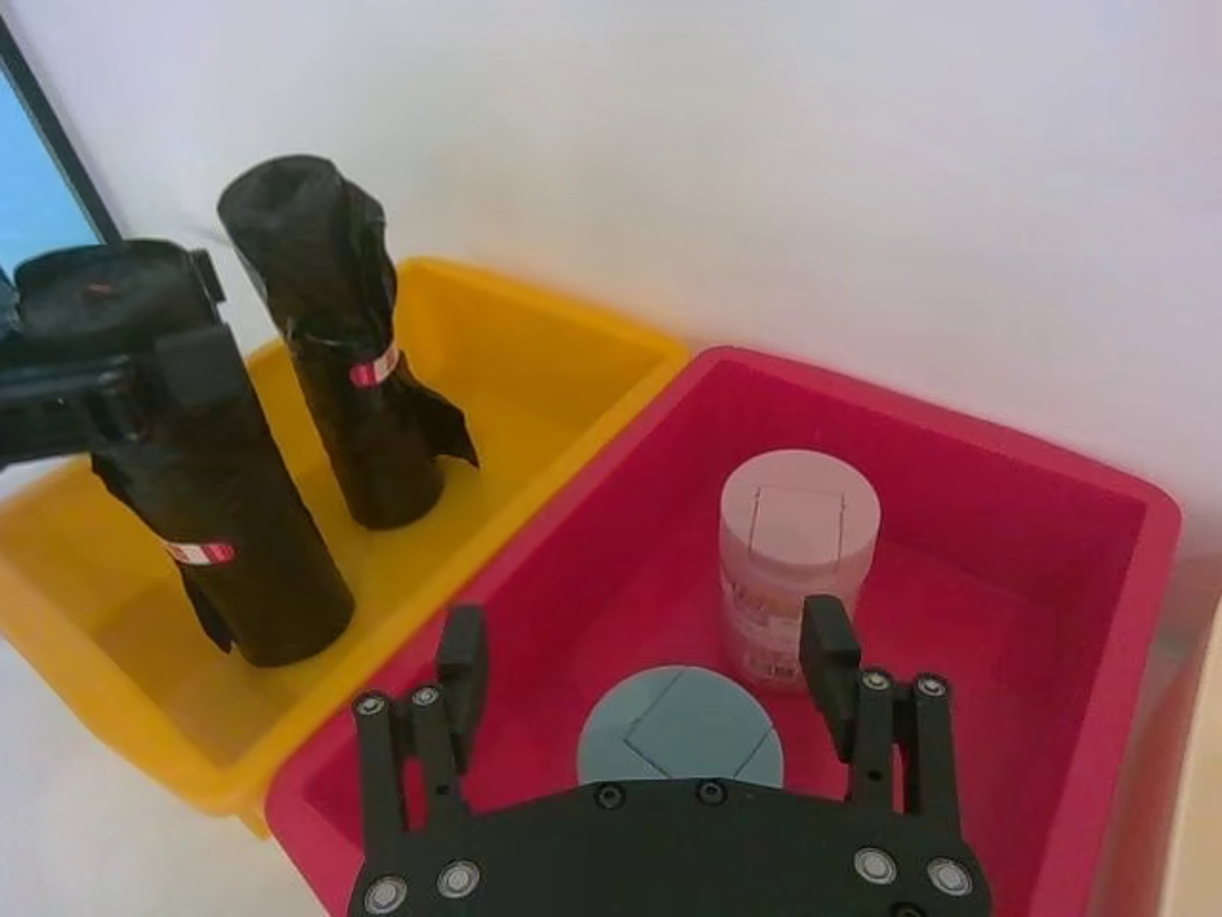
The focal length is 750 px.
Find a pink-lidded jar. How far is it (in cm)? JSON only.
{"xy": [799, 566], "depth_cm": 22.1}
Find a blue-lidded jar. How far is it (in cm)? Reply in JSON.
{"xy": [680, 728], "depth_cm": 18.2}
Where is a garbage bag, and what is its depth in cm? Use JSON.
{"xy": [216, 486], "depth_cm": 23.1}
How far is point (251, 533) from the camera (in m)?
0.250
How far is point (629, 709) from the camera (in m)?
0.186
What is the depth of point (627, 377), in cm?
34.1
